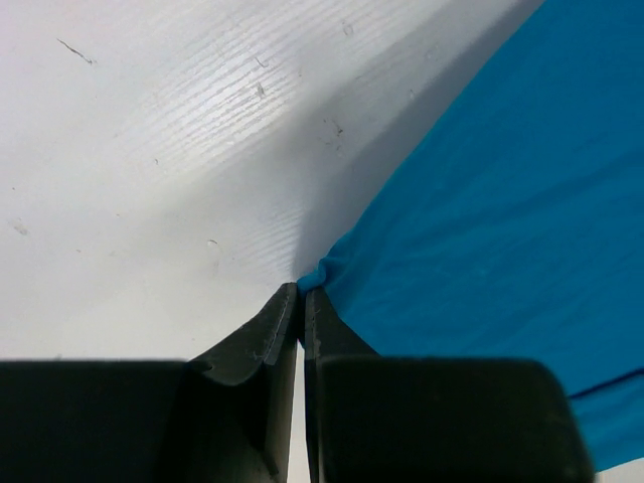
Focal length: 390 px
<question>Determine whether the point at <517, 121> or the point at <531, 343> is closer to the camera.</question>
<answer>The point at <517, 121></answer>
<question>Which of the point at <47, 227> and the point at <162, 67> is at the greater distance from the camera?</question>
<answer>The point at <47, 227></answer>
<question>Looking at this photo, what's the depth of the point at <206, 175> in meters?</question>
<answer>0.214 m</answer>
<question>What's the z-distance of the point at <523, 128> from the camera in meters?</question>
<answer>0.204 m</answer>
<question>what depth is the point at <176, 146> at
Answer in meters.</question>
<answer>0.208 m</answer>
